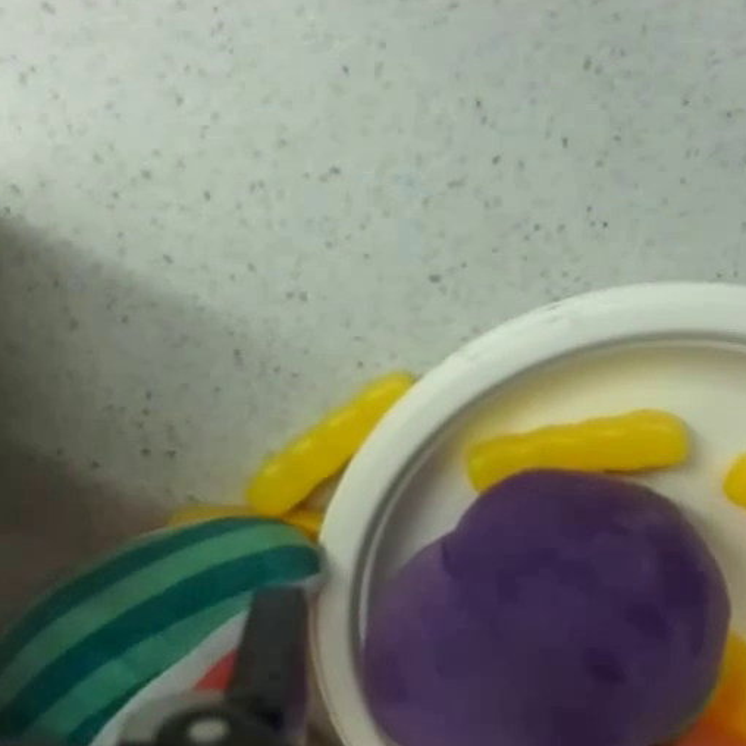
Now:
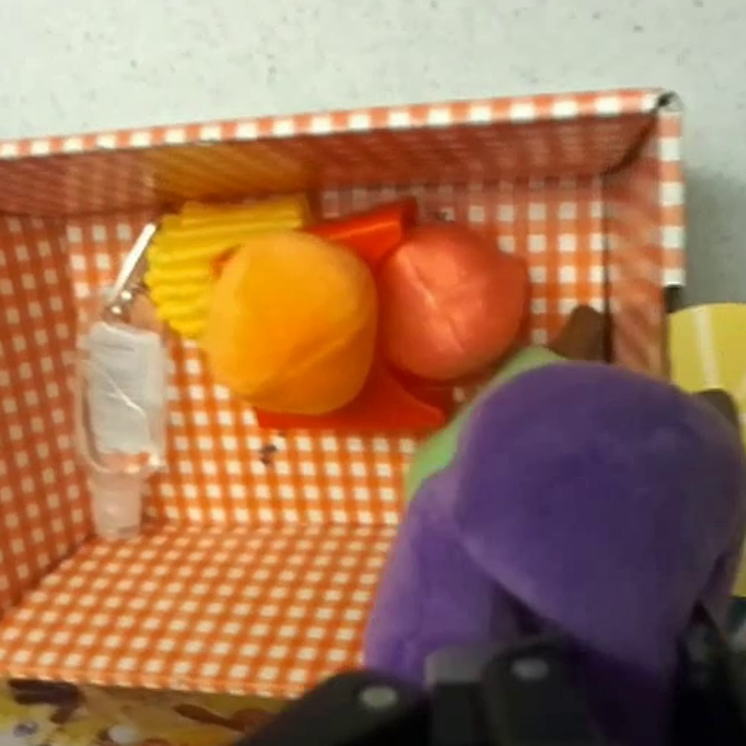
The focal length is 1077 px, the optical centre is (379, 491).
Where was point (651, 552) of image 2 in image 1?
moved
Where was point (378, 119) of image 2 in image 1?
out of view
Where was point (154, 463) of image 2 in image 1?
out of view
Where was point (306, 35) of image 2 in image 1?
out of view
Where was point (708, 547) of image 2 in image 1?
moved
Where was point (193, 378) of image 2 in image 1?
out of view
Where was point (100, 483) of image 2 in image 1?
out of view
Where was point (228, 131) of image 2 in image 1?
out of view
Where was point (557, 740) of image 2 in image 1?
on the gripper
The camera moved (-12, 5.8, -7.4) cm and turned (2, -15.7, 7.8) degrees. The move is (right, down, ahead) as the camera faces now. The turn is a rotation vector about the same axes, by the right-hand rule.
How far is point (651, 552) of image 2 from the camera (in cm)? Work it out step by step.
In image 1: it moved, so can't triangulate
Depth by eye ≈ 14.6 cm
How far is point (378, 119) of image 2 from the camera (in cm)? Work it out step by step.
In image 1: out of view, so can't triangulate
Depth by eye ≈ 28.1 cm
